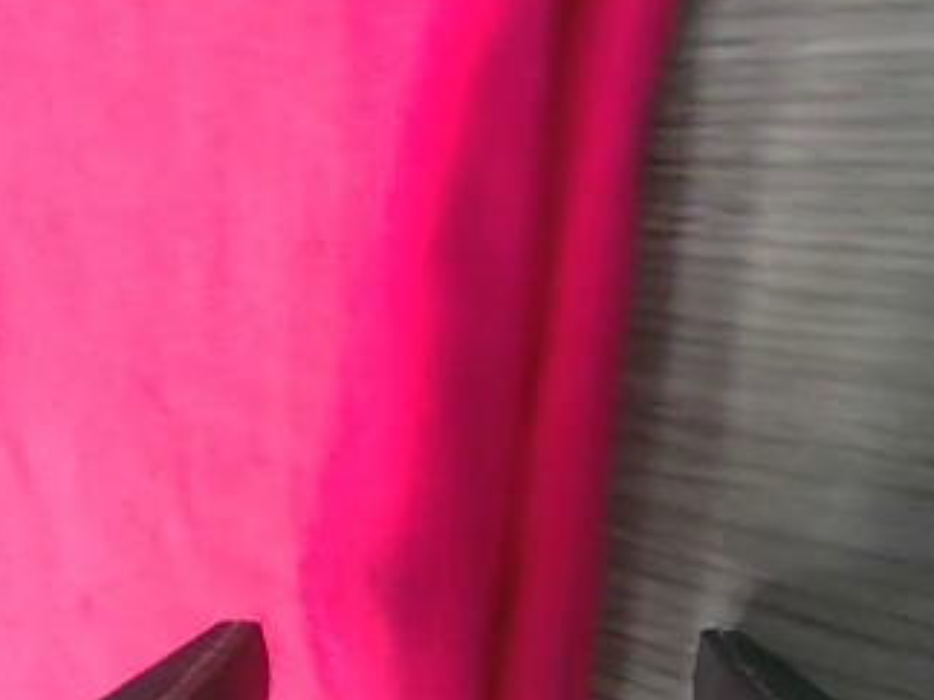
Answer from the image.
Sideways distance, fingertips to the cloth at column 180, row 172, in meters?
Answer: left by 0.043 m
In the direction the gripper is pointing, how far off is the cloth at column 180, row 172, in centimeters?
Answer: ~6.1 cm
